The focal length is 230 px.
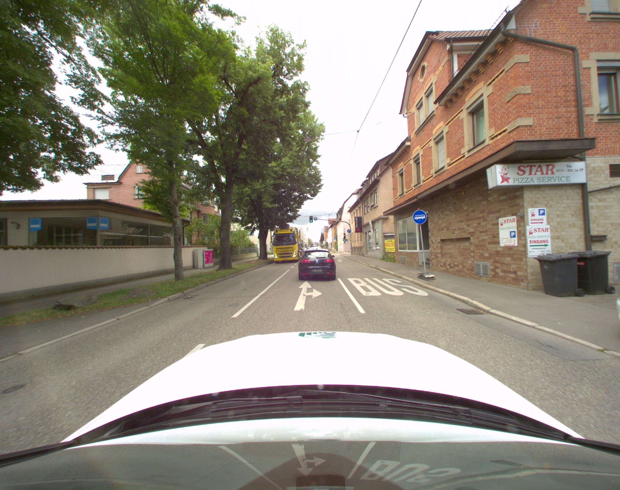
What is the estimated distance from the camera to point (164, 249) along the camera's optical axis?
49.9ft

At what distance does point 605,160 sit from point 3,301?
18.7 metres

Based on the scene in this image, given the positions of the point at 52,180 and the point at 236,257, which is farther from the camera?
the point at 236,257

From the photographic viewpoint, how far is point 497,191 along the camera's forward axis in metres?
7.61

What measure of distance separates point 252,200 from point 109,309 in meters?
18.4

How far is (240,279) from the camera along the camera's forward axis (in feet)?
41.3

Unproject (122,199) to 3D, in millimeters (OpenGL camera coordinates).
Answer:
(-22747, 5101, -27497)

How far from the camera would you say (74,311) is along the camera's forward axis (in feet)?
20.1

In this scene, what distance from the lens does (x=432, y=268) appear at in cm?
1208

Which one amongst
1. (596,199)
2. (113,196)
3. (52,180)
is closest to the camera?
(596,199)

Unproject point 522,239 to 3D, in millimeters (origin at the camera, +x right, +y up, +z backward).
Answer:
(6095, 107, -6807)

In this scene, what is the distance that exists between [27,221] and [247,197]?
12.8m

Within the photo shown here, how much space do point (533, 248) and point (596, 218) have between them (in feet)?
6.72

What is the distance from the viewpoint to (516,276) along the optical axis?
23.0 feet

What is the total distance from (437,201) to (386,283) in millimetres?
5225

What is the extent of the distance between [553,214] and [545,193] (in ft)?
2.14

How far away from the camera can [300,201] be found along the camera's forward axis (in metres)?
29.7

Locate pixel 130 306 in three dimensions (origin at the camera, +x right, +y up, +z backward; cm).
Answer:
(-538, -181, -680)

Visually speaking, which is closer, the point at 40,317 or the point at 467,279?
the point at 40,317

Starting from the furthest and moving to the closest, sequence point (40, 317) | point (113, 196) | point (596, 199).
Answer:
point (113, 196) → point (596, 199) → point (40, 317)

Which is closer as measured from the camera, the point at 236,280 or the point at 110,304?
the point at 110,304

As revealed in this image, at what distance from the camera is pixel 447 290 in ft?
24.5

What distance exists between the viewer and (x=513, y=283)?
7.16 metres
